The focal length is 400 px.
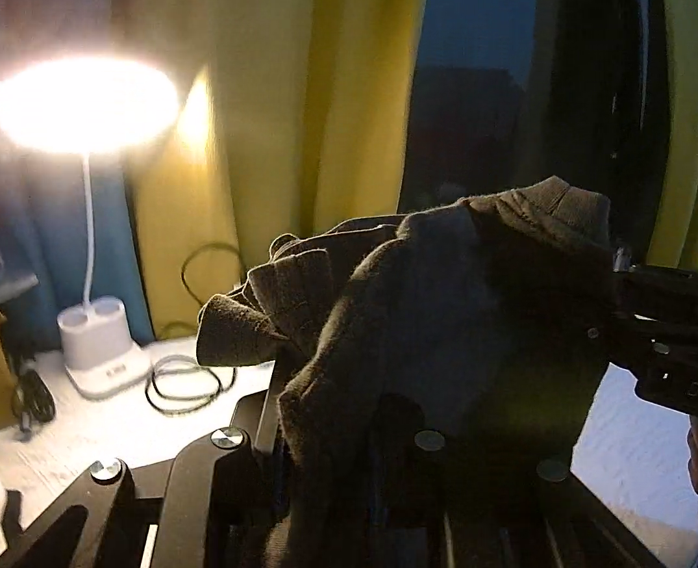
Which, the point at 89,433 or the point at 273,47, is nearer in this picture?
the point at 89,433

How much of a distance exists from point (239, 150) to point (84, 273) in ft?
0.772

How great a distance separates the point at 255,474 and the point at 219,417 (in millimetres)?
357

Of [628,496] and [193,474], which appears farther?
[628,496]

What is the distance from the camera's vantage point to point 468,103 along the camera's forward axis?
0.714 meters

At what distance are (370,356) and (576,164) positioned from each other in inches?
44.93

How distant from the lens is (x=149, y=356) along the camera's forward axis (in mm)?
460

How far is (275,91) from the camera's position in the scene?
40.9 cm

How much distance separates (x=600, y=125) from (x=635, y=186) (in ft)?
0.655

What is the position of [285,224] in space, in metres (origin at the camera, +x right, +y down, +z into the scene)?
(-0.084, -0.078, 0.516)

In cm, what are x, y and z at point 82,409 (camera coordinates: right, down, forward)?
(-29.2, 14.4, 35.5)

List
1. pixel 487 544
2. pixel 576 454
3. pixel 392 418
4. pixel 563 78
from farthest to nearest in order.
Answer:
pixel 563 78, pixel 576 454, pixel 392 418, pixel 487 544

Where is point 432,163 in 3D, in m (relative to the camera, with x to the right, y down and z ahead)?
(0.154, -0.219, 0.697)

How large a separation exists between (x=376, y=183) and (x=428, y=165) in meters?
0.227

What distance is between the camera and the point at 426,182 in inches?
27.52

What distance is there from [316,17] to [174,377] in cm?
46.8

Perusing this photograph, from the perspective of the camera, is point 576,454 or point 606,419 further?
point 606,419

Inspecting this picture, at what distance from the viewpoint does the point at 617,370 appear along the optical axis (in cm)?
49.2

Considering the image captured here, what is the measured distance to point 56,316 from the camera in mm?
395

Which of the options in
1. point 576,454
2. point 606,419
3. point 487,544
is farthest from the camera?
point 606,419

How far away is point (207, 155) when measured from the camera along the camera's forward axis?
378mm

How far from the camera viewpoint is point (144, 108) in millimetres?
316

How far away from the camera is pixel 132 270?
1.415ft
